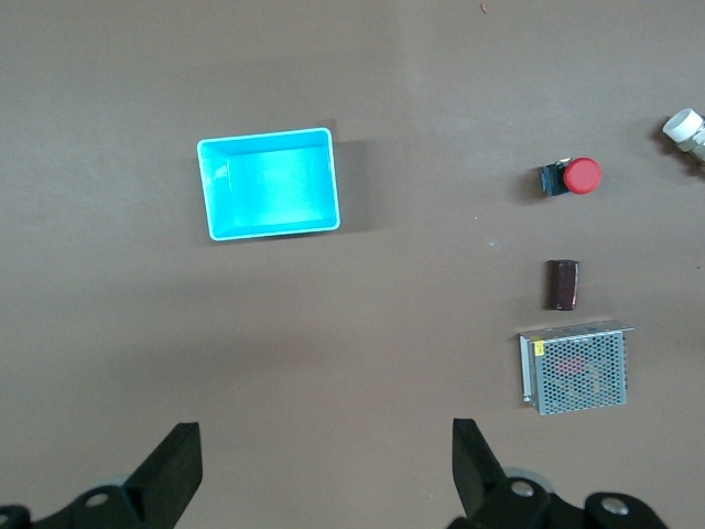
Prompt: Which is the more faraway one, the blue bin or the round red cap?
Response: the blue bin

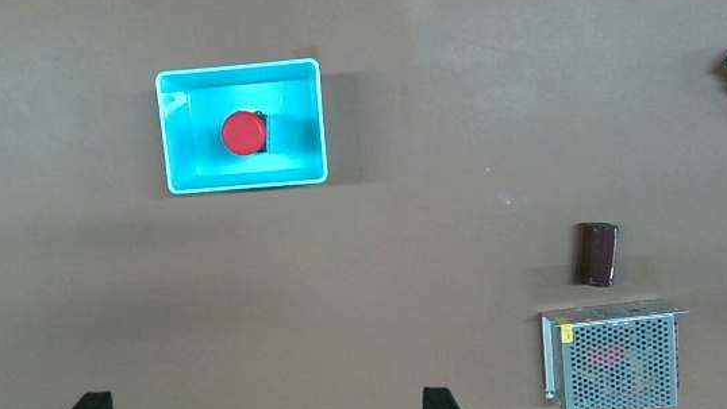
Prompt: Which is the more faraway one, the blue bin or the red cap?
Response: the blue bin

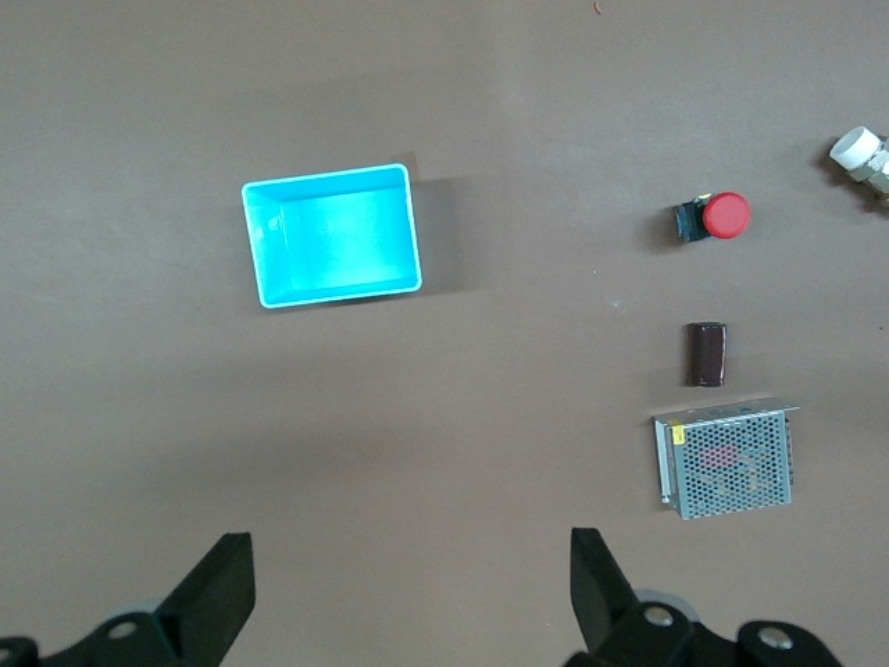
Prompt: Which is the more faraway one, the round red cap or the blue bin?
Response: the blue bin

